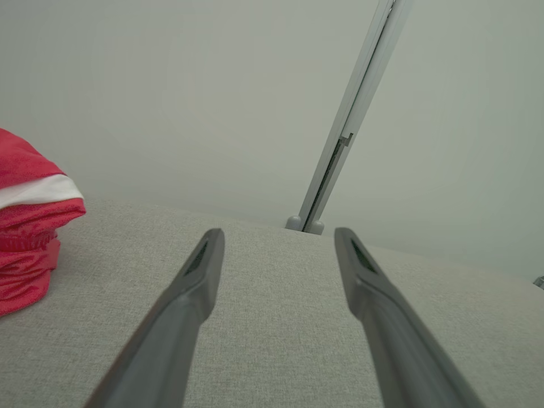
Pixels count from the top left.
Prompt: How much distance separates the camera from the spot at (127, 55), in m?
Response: 0.602 m

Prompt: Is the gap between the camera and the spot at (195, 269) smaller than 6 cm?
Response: No

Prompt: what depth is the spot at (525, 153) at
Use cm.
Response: 76.4 cm

